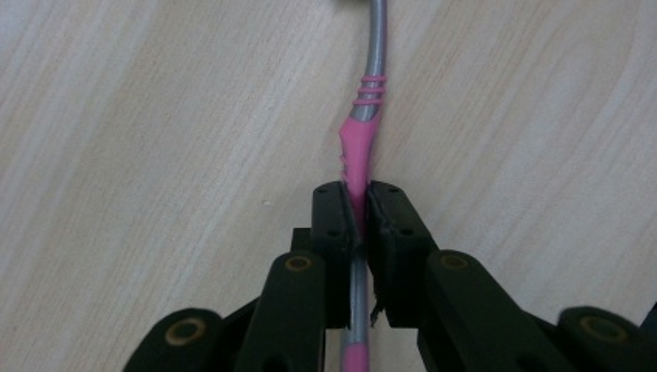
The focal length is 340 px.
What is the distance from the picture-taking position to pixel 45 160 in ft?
0.377

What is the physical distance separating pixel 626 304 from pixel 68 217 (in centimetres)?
19.4

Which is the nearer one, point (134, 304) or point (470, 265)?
point (470, 265)

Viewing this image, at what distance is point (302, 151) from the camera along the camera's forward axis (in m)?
0.112

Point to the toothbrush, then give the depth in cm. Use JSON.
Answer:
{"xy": [360, 140], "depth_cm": 9.0}

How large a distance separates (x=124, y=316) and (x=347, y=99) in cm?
10.8

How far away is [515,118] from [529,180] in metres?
0.021

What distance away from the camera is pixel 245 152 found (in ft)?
0.370

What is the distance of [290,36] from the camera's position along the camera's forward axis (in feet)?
0.360

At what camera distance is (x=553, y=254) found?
113mm

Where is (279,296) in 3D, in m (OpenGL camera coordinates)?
(-0.009, -0.020, -0.062)

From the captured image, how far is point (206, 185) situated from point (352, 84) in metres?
0.059

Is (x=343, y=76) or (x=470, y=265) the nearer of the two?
(x=470, y=265)

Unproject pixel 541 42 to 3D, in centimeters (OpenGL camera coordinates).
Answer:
(6.9, 4.7, -10.8)

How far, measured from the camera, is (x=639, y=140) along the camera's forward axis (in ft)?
0.360

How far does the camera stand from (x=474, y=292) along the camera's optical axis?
62 millimetres

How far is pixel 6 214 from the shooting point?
117 millimetres
